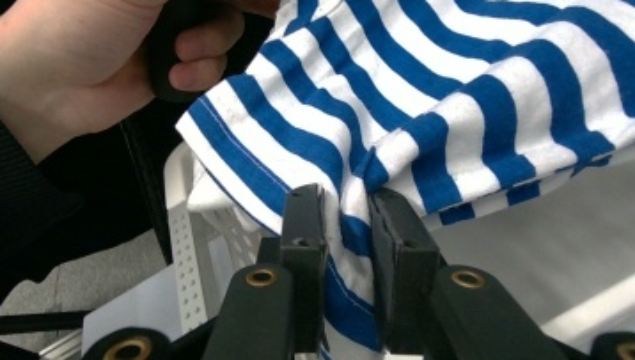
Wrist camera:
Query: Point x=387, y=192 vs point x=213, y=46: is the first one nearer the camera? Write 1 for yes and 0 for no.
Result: 1
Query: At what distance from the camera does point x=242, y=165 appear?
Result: About 12.0 centimeters.
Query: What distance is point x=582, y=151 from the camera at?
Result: About 9.8 centimeters.
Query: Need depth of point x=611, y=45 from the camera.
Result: About 9.7 centimeters.
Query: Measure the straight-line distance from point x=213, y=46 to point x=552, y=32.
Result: About 13.6 centimeters.
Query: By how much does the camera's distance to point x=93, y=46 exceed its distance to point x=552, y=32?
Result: About 5.3 centimeters.
